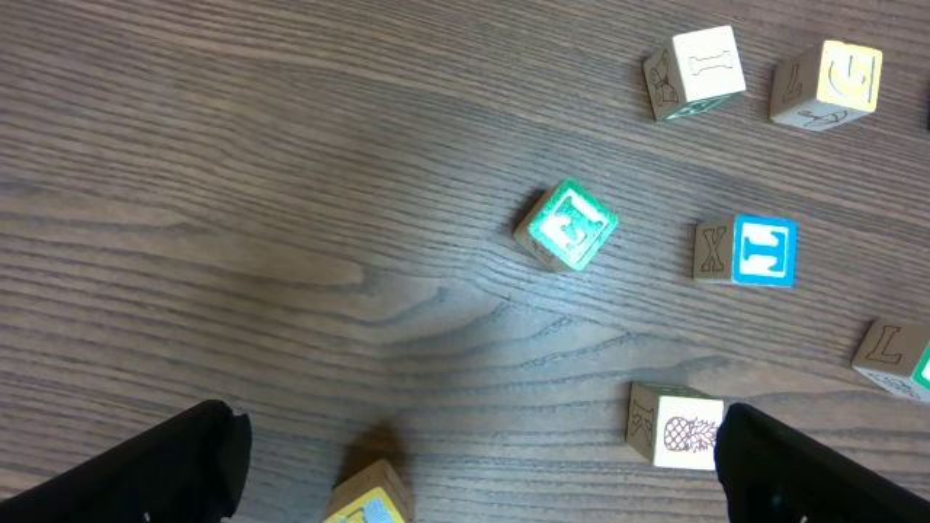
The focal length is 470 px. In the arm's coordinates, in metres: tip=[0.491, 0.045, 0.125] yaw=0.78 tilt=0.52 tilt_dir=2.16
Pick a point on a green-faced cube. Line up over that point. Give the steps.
Green-faced cube: pixel (567, 227)
Where the gripper would land: (434, 349)
Error right in the picture: about 0.055 m
Error up in the picture: about 0.055 m
Picture right, in the arm's axes = (cos(yaw), sin(yaw)) = (cos(0.78), sin(0.78)) = (0.711, 0.703)
Picture up, in the arm's axes = (-sin(yaw), cos(yaw)) = (-0.703, 0.711)
Move = error right * picture right + error up * picture up = 0.055 * (0.711, 0.703) + 0.055 * (-0.703, 0.711) = (0.000, 0.078) m
New position = tip + move = (0.491, 0.045) + (0.000, 0.078) = (0.491, 0.123) m
Distance to move = sqrt(0.000^2 + 0.078^2) = 0.078 m
Lined up before the move (within 0.02 m)? 0.078 >= 0.02, so no
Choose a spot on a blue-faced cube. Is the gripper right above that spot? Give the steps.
Blue-faced cube: pixel (744, 244)
Where the gripper would land: (434, 349)
Error right in the picture: about 0.135 m
Error up in the picture: about 0.050 m
Picture right, in the arm's axes = (cos(yaw), sin(yaw)) = (cos(0.78), sin(0.78)) = (0.711, 0.703)
Picture up, in the arm's axes = (-sin(yaw), cos(yaw)) = (-0.703, 0.711)
Move = error right * picture right + error up * picture up = 0.135 * (0.711, 0.703) + 0.050 * (-0.703, 0.711) = (0.061, 0.130) m
New position = tip + move = (0.491, 0.045) + (0.061, 0.130) = (0.552, 0.175) m
Distance to move = sqrt(0.061^2 + 0.130^2) = 0.144 m
Lined up (within 0.02 m)? 0.144 >= 0.02, so no
